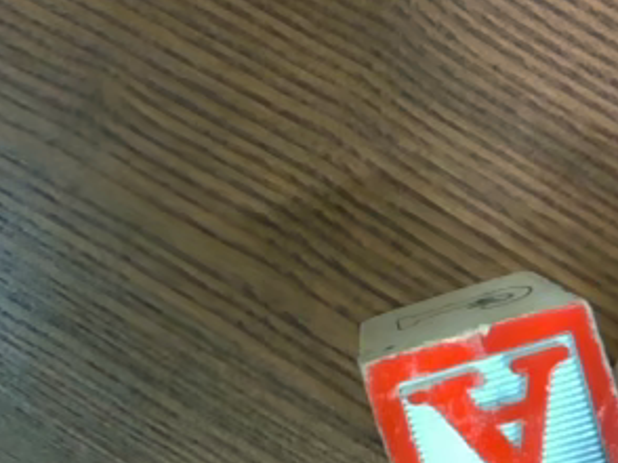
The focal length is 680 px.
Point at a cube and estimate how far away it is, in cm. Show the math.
Position in the image: (482, 360)
Edges: (388, 452), (613, 381)
Apparent size = √((613 - 388)² + (452 - 381)²) = 236 px
Real size ≈ 2.9 cm
Depth = focal length · real size / apparent size = 680 · 2.9 / 236 = 8.4 cm
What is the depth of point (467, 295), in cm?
10.6
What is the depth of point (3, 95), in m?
0.12
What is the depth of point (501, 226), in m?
0.11
